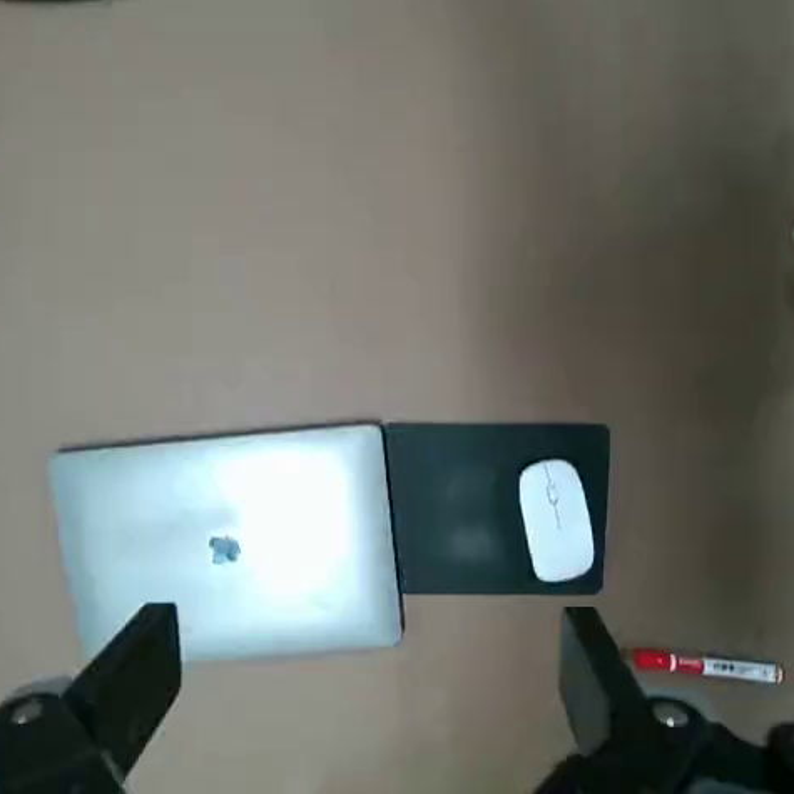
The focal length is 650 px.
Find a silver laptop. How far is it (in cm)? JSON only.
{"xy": [251, 530], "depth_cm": 59.3}
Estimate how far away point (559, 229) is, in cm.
57.2
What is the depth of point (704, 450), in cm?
59.8
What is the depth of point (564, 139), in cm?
56.3
